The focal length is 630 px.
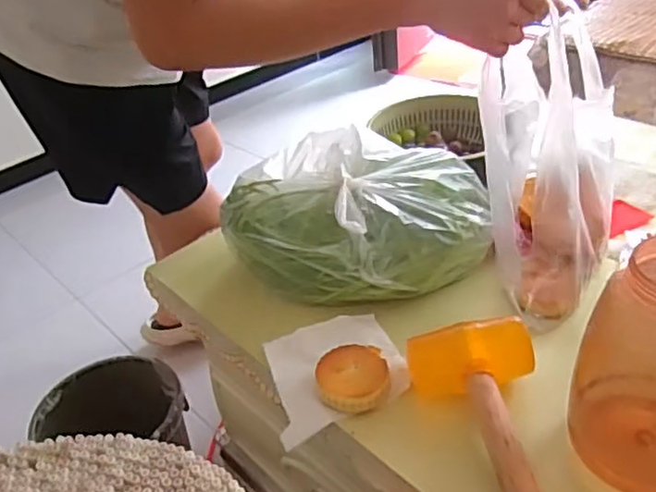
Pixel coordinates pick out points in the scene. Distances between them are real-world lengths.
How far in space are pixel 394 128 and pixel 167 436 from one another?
1.919 ft

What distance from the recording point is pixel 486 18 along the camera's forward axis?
604mm

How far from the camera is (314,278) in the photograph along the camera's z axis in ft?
2.370

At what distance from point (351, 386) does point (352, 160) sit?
0.283 meters

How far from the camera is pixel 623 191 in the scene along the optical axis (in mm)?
896

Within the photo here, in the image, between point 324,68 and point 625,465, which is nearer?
point 625,465

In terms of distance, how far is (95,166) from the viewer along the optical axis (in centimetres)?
89.2

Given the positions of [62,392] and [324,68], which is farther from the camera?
[324,68]

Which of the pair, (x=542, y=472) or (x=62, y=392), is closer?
(x=542, y=472)

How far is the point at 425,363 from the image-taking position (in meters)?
0.607

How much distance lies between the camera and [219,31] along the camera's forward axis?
60.0cm

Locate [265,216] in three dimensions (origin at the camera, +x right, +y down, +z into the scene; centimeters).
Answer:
(-7.3, -3.4, 73.0)

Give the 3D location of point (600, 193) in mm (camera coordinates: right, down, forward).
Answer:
(303, -58, 704)

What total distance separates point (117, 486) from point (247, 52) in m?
0.416

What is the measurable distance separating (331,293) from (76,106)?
0.428 meters

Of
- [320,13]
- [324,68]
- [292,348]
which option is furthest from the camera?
[324,68]

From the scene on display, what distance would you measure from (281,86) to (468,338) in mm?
2417

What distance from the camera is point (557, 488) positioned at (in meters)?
0.546

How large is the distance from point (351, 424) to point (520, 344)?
7.00 inches

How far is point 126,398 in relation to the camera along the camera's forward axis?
98.5cm

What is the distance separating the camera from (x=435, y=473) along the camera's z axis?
1.843 ft

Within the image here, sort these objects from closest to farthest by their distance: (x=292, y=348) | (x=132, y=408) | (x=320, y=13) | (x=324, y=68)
(x=320, y=13) < (x=292, y=348) < (x=132, y=408) < (x=324, y=68)

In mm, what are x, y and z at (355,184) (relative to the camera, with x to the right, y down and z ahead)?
(32, -71, 732)
